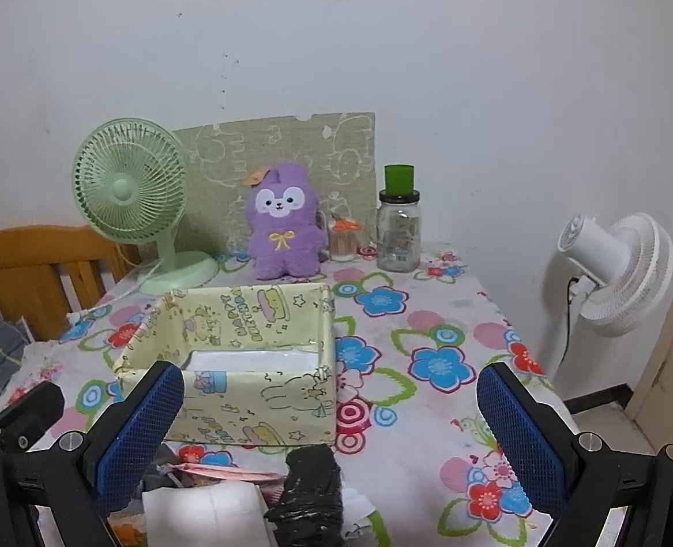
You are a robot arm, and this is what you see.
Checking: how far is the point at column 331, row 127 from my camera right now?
66.3 cm
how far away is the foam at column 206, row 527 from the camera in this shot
18.5 cm
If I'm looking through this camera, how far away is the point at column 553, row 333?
88.6 cm
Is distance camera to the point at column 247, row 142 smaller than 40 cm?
no
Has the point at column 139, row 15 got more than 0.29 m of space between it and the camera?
yes
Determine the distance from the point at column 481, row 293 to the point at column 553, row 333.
53.9 cm
